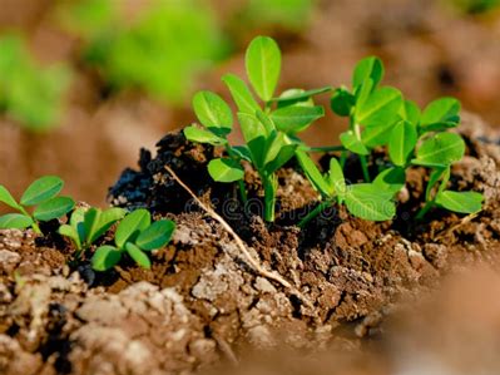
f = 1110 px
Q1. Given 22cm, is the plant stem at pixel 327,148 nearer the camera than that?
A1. Nope.

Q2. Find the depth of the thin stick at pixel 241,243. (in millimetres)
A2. ~401mm.

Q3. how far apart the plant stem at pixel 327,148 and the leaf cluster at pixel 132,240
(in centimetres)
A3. ~8.9cm.

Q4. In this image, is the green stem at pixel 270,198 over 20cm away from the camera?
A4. Yep.

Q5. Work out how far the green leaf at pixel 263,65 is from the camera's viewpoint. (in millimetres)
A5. ~434mm.

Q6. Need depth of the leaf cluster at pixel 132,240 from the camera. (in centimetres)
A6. ~39.3cm.

